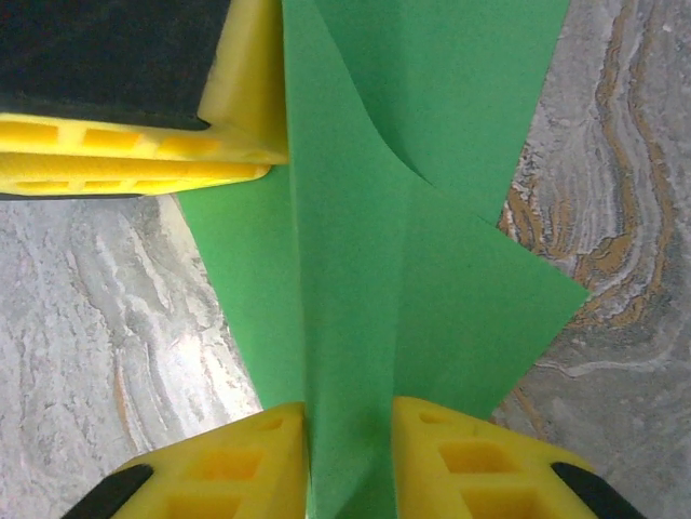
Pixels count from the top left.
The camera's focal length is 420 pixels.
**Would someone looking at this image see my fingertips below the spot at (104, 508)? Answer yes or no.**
No.

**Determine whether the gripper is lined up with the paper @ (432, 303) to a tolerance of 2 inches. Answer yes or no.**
Yes.

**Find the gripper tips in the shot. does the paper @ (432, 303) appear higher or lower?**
In the shot, the paper @ (432, 303) appears higher than the gripper tips.

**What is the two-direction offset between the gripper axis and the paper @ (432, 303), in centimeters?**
Go 1.9 centimeters to the right and 2.1 centimeters up.

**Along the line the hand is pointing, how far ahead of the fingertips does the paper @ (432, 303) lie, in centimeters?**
Roughly 1.4 centimeters ahead of the tips.

